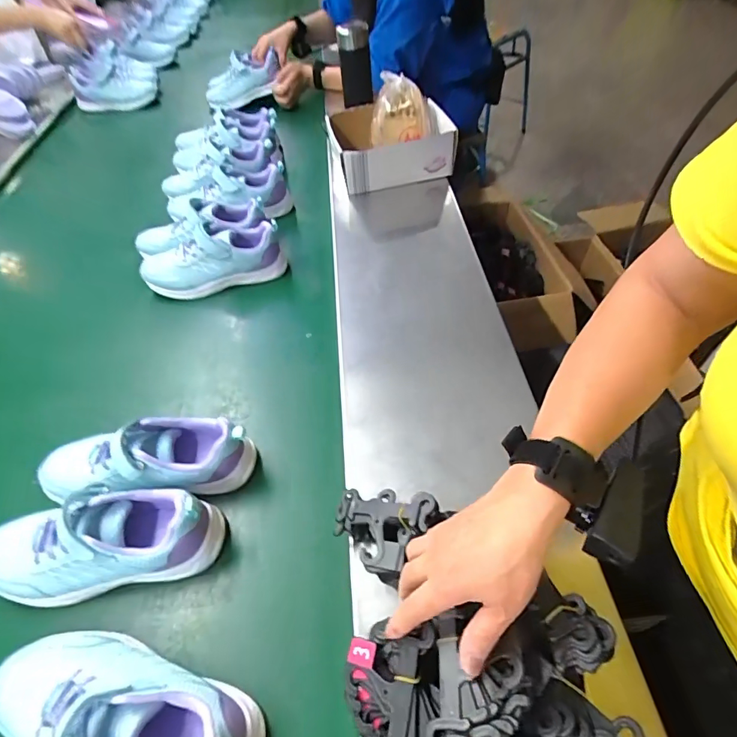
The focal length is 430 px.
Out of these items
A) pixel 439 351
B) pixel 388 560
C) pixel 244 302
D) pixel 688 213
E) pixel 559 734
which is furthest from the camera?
pixel 244 302

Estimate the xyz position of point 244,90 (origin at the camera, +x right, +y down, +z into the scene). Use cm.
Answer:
(-37.1, -83.2, 130.0)

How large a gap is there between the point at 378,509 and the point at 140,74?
177.6cm

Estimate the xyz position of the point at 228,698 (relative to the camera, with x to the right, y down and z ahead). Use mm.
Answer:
(-119, 282, 373)

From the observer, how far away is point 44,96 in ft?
4.810

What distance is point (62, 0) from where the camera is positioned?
5.964ft

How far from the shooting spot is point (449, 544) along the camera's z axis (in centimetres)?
31.4

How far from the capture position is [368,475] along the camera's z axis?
0.499 metres

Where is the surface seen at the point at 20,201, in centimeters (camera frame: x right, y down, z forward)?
(-116.3, -55.8, 146.0)

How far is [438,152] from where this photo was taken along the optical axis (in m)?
0.858

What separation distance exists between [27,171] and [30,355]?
3.685ft

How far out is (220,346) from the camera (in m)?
0.663

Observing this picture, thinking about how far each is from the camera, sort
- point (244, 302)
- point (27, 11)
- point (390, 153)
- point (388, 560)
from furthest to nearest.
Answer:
point (27, 11), point (390, 153), point (244, 302), point (388, 560)

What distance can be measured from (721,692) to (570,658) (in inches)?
8.34

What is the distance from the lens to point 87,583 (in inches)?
17.28

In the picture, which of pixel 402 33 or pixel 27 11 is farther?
pixel 27 11

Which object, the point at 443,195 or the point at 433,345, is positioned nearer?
the point at 433,345

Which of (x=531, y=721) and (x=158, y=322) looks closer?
(x=531, y=721)

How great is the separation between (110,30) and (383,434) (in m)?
2.256

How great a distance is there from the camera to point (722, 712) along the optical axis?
398 mm

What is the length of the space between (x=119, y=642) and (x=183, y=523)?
12.0 cm

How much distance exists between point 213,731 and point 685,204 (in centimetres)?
49.1

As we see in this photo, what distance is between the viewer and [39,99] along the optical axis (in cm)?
147.2
